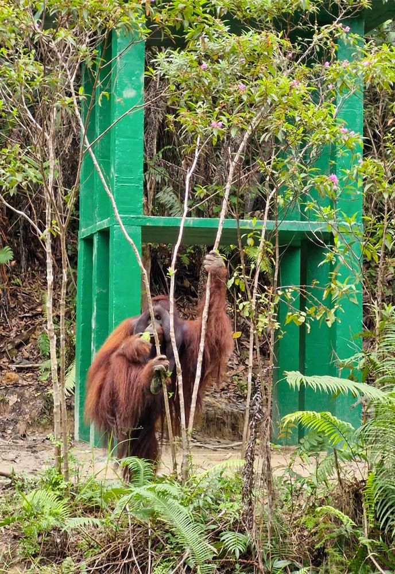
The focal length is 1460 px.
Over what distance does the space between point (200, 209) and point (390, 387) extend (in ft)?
36.9

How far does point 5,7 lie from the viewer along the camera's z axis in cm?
840

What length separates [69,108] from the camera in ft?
30.4

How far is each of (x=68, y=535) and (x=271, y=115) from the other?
114 inches

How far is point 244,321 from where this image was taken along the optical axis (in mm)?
20953

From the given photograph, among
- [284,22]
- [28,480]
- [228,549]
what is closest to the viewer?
[228,549]

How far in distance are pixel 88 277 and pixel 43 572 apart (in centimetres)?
802

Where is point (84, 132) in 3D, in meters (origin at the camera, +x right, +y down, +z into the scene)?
(-0.69, -0.95, 8.95)

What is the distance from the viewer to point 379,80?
9.39 m

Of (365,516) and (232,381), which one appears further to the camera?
(232,381)

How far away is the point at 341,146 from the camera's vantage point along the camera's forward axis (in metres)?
10.4

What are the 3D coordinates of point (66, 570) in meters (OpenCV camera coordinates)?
(-0.67, 1.44, 7.43)

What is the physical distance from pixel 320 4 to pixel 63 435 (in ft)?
18.1

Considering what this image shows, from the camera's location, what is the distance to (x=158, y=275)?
2127 cm

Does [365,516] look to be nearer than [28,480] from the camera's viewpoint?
Yes

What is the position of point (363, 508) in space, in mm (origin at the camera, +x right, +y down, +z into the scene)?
(891, 1186, 7824)

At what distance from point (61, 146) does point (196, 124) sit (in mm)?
10839

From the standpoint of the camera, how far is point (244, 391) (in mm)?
18422

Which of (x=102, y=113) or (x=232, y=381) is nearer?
(x=102, y=113)

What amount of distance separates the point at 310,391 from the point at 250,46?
5.57 m

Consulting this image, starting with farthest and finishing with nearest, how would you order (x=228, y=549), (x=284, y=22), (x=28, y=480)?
(x=284, y=22), (x=28, y=480), (x=228, y=549)

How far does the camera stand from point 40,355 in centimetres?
1892

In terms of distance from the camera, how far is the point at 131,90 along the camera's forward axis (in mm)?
12047
